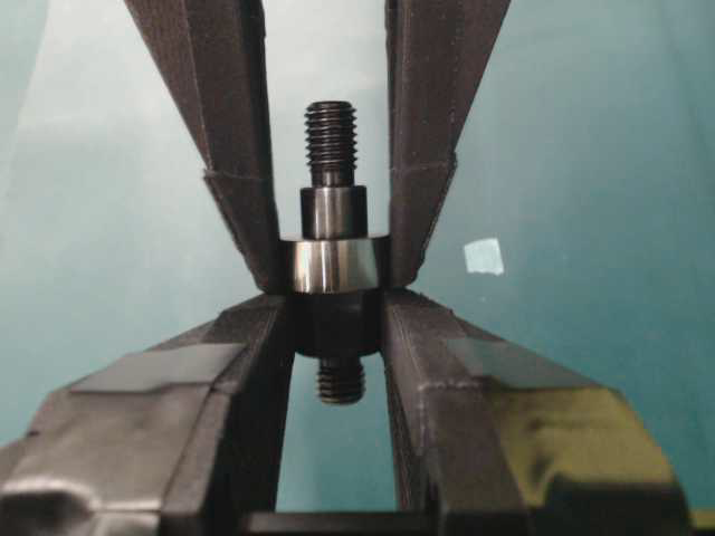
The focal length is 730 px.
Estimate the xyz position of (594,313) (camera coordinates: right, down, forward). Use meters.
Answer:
(0.057, 0.008, 0.171)

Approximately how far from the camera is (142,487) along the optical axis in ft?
0.214

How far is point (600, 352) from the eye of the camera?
0.169 metres

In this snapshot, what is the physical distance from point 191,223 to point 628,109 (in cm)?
11.9

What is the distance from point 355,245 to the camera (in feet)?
0.473

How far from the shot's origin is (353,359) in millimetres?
151

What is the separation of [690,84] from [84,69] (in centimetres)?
17.4

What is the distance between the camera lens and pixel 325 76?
20.7 centimetres

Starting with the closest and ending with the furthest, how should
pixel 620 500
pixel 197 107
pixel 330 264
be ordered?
1. pixel 620 500
2. pixel 197 107
3. pixel 330 264

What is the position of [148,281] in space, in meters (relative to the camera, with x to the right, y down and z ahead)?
(-0.057, 0.001, 0.202)

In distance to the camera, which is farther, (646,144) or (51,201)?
(51,201)

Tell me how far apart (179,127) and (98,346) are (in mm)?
67

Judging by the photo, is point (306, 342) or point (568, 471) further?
point (306, 342)

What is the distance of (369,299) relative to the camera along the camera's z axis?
0.148 meters

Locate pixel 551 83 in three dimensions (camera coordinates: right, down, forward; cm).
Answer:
(5.1, -5.0, 18.8)

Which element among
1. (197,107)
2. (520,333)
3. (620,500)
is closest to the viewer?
(620,500)

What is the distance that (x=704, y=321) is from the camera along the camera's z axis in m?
0.164

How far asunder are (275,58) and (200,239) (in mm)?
58

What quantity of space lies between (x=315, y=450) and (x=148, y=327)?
5.9 cm

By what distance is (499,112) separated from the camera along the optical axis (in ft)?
0.618

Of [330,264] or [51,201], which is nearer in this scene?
[330,264]

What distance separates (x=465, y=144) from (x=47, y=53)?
139 millimetres

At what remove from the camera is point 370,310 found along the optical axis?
0.148 m
